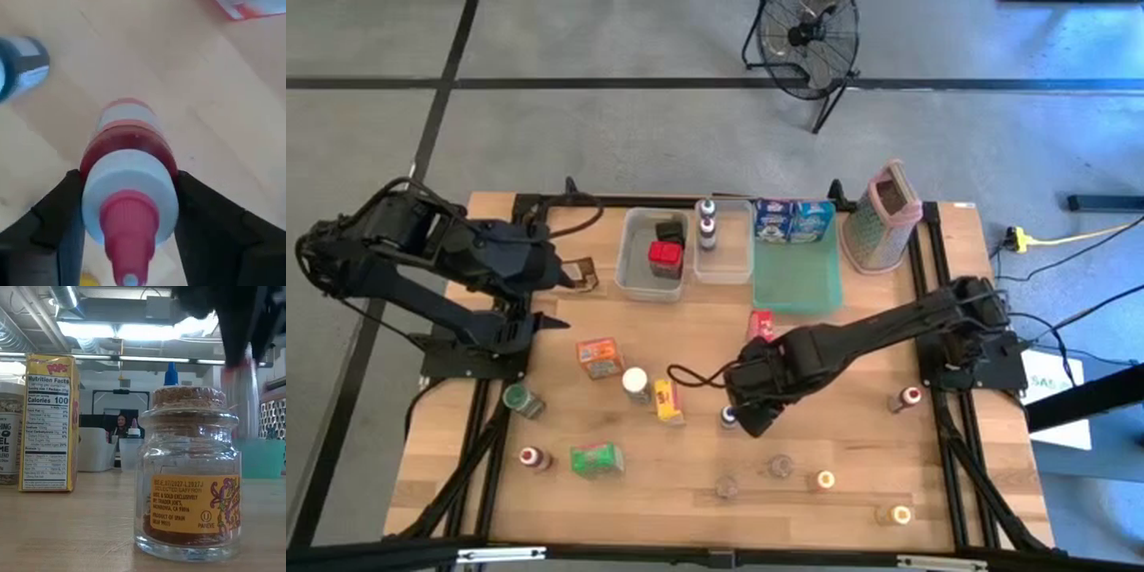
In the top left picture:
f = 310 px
Question: From this vantage point, how far off is pixel [57, 238]? (in cm)
Answer: 6.1 cm

Question: From this vantage point, how far off is pixel [185, 265]? (in cm)
Answer: 9.3 cm

Question: From this vantage point, how far off is the red bottle located at [126, 187]? (in cm)
Answer: 8.0 cm

Question: From this vantage point, how far off is pixel [211, 285]? (in cm)
Answer: 7.7 cm

Question: From this vantage point, how far off is pixel [170, 205]? (in cm)
Answer: 8.4 cm

Question: From this vantage point, how far off is pixel [14, 108]? (in cm)
Answer: 21.6 cm

Question: Find out if pixel [65, 284] is farther than 20 cm from the camera
Answer yes or no.
Answer: no

Question: So how far away from us is pixel [265, 226] in this picture? (in cm)
Answer: 7.2 cm

